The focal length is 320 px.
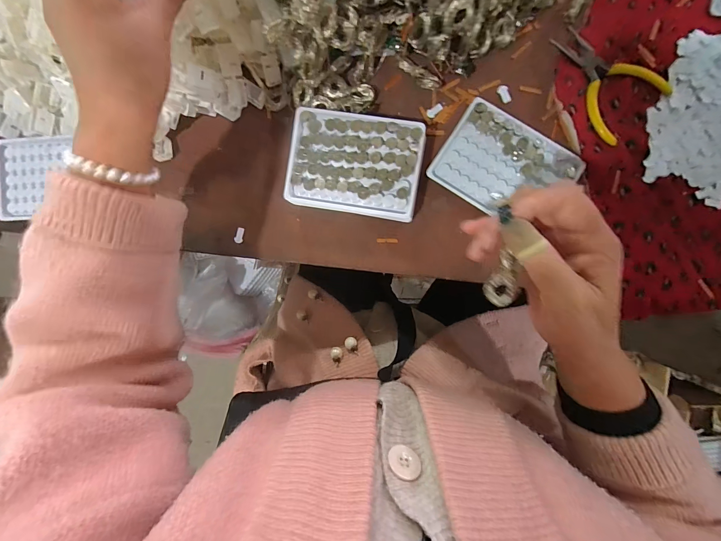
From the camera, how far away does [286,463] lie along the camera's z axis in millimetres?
213

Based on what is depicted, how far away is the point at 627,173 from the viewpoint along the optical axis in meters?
0.31

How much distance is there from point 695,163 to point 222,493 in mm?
483

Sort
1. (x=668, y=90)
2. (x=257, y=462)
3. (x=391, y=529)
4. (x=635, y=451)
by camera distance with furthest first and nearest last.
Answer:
(x=668, y=90)
(x=635, y=451)
(x=257, y=462)
(x=391, y=529)

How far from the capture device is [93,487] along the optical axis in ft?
0.62

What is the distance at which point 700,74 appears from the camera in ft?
1.00

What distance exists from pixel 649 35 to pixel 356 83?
0.954ft

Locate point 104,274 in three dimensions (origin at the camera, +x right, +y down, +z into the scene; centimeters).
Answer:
(-18.6, 0.3, 23.2)

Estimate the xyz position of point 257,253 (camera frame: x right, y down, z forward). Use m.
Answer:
(-0.118, -0.020, 0.362)

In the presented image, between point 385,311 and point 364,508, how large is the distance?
28.9 cm

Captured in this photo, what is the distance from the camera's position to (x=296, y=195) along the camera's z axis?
12.90 inches

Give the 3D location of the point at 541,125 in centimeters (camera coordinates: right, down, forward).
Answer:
(18.7, -15.0, 32.8)

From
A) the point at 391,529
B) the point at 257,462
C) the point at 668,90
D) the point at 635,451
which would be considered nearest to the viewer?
the point at 391,529

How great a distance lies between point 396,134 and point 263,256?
0.19m

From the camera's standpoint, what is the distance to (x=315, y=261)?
358 mm

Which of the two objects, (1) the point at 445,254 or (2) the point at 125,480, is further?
(1) the point at 445,254

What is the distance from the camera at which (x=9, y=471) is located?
0.599 feet

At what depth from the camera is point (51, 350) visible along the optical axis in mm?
230

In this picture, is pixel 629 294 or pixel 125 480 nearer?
pixel 125 480

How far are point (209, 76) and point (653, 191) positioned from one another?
462 mm

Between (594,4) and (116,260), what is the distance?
1.629 ft

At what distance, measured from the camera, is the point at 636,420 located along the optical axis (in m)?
0.26
